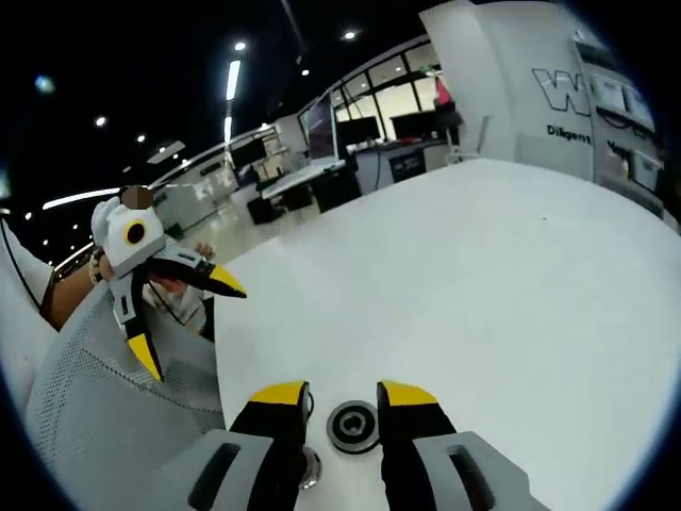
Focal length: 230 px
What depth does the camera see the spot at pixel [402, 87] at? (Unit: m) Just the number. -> 2.369
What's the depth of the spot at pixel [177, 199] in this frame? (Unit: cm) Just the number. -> 355.7
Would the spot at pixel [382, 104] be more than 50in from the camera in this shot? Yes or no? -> yes
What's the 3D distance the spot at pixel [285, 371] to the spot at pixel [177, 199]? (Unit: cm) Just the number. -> 499.2
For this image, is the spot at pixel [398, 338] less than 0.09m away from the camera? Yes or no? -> no
